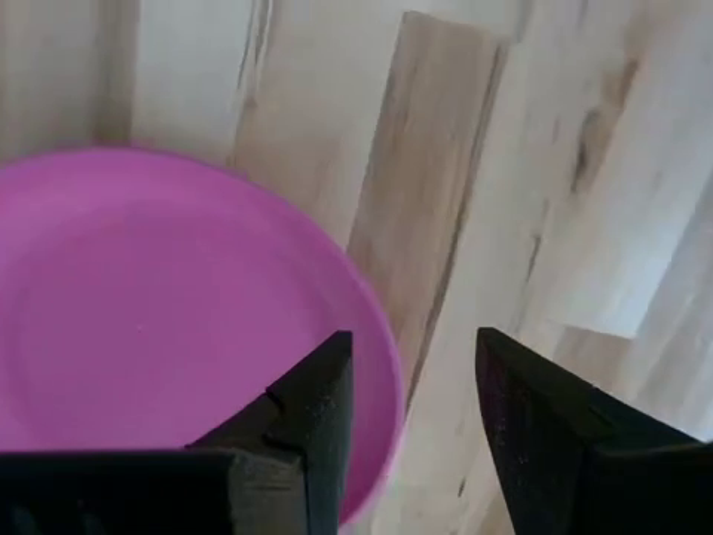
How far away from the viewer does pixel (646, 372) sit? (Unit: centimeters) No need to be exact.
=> 21 centimeters.
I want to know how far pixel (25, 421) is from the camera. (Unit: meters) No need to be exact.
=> About 0.21 meters.
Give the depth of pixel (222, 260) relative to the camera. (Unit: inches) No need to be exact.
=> Pixel (222, 260) sits about 7 inches away.
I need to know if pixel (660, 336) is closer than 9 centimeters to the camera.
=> No
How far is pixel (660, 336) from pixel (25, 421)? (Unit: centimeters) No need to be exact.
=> Roughly 28 centimeters.
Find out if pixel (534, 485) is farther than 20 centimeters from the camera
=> No
